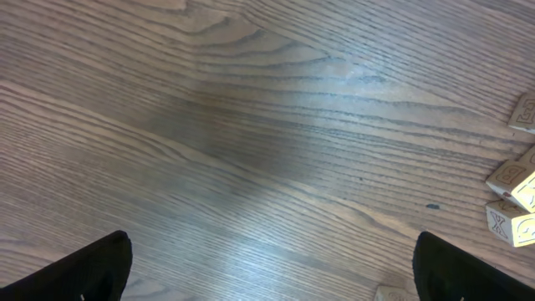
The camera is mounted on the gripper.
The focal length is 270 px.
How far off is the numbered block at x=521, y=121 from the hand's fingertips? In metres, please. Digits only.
0.265
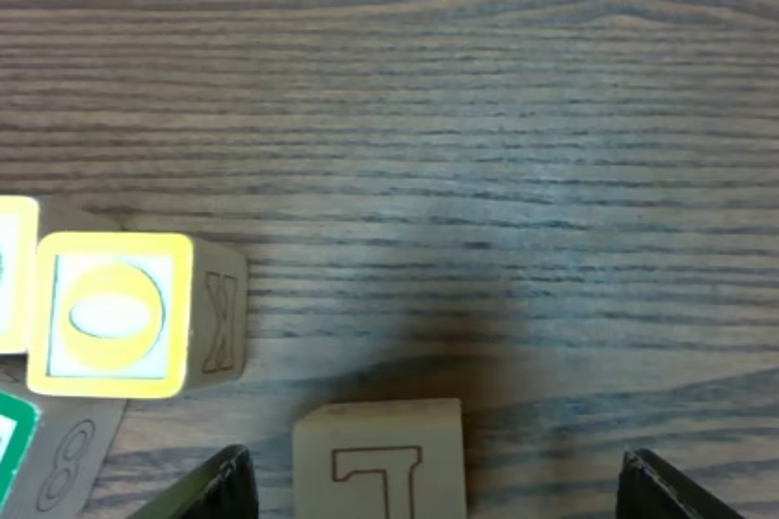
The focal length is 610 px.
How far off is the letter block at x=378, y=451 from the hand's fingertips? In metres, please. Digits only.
0.015
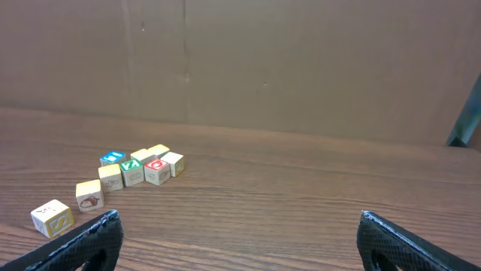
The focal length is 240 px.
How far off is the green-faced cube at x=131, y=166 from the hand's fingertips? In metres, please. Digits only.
0.348
